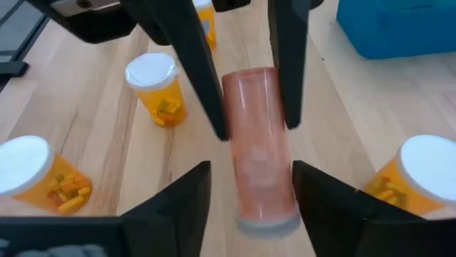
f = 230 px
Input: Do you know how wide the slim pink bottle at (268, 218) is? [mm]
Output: 20 mm
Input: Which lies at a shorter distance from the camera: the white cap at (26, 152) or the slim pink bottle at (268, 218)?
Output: the slim pink bottle
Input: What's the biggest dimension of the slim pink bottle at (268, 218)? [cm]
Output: 6.2 cm
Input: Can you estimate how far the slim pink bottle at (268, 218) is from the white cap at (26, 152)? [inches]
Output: 7.0 in
